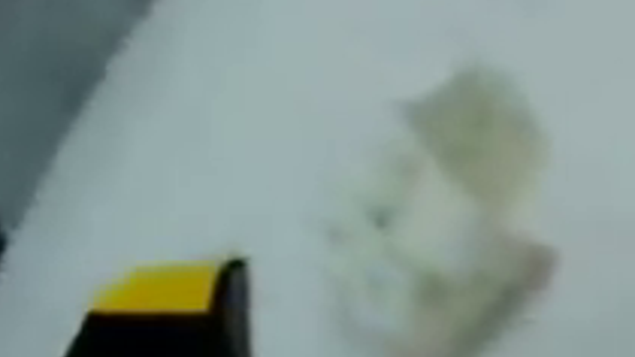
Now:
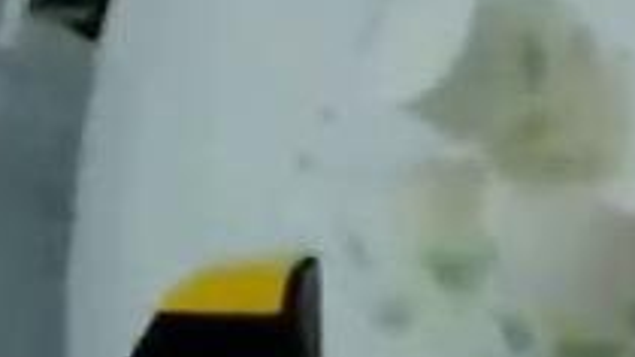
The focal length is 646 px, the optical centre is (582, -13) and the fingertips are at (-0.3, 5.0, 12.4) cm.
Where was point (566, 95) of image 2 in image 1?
[496, 145]
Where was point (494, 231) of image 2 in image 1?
[417, 200]
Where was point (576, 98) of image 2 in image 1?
[501, 150]
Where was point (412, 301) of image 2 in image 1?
[347, 227]
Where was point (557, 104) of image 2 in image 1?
[488, 148]
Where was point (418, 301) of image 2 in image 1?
[351, 228]
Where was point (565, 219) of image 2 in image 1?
[462, 213]
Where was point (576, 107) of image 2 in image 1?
[499, 155]
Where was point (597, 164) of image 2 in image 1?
[502, 198]
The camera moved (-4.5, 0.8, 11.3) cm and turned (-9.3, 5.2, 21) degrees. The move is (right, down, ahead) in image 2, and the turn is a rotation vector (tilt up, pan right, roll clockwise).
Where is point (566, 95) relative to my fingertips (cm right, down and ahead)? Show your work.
Match in image 1: (496, 145)
Lens distortion: small
With the camera's turn undone = (496, 145) rotated by (9.3, -5.2, -21) degrees = (483, 71)
Disparity in x = 483 - 566 = -83 px
Pixels from centre = 483 - 582 = -99 px
Depth = (focal length * move right - pixels from centre * move ahead) / disparity = (646 * (-4.5) - (-99) * 11.3) / (-83) = (-2907 - (-1118.7)) / (-83) = -1788.3 / (-83) = 21.5 cm
Right of the camera = (x - centre x) * depth / focal length = (566 - 582) * 21.5 / 646 = -0.5 cm
Down from the camera = (y - centre y) * depth / focal length = (95 - (-13)) * 21.5 / 646 = 3.6 cm
From the fingertips = (right, down, depth) - fingertips = (-0.5, 3.6, 21.5) - (-0.3, 5.0, 12.4) = (-0.2, -1.4, 9.1) cm
Between the fingers? no
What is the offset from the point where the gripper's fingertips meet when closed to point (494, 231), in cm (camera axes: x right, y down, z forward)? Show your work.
Match in image 1: (417, 200)
Lens distortion: too large to triangulate
Estimated depth: about 17.6 cm
Right of the camera: about -2.5 cm
Down from the camera: about 7.0 cm
From the fingertips = (right, down, depth) - fingertips = (-2.5, 7.0, 17.6) - (-0.3, 5.0, 12.4) = (-2.2, 2.0, 5.2) cm
Between the fingers? no
